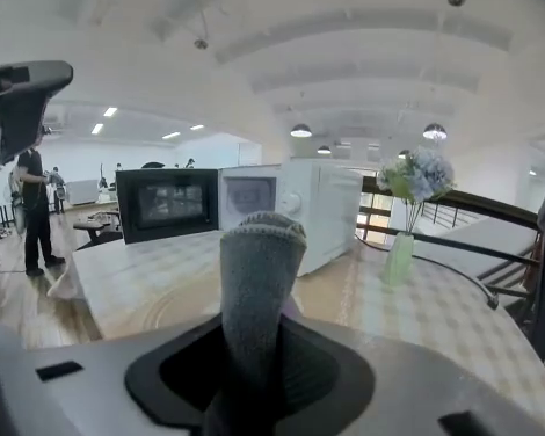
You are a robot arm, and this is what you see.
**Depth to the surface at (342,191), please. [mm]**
422mm

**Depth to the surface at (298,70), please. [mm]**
3404mm

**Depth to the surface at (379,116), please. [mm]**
4558mm

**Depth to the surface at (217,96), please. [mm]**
3605mm

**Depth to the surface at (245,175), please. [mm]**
515mm

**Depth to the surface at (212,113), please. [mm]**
3692mm

